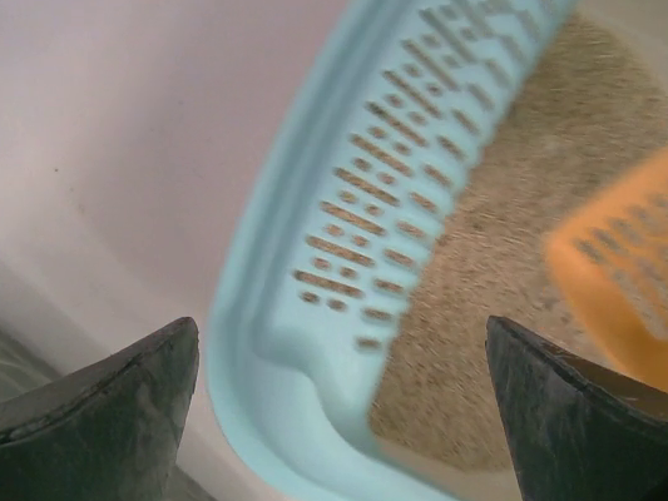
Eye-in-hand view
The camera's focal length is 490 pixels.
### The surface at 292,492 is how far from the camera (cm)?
20.6

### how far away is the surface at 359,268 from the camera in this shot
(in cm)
20.3

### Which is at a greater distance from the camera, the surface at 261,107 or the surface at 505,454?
surface at 505,454

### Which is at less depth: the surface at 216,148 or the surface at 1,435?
surface at 1,435

